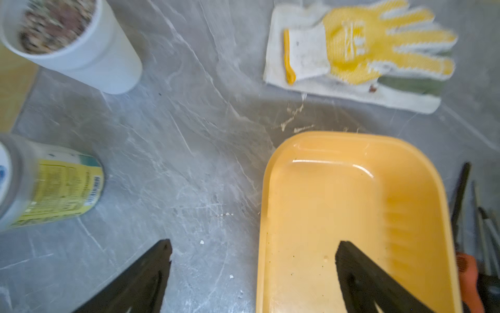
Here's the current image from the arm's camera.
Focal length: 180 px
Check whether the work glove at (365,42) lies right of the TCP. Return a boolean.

true

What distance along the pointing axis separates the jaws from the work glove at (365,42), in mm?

205

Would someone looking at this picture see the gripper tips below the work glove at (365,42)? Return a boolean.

true

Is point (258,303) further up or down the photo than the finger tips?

down

